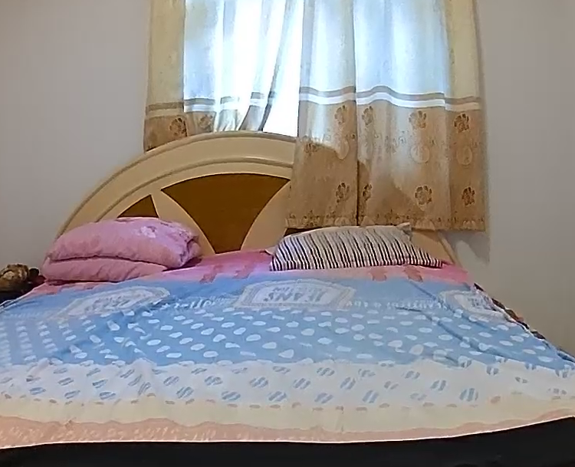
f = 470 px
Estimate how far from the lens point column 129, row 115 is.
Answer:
213 cm
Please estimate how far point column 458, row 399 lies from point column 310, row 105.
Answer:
161 cm
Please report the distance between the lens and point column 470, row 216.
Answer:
201 cm
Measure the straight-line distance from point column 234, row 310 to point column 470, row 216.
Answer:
130 cm
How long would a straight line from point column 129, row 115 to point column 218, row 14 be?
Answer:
62 cm
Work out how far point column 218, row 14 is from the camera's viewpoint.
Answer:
203 cm
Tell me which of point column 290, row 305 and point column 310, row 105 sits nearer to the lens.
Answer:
point column 290, row 305
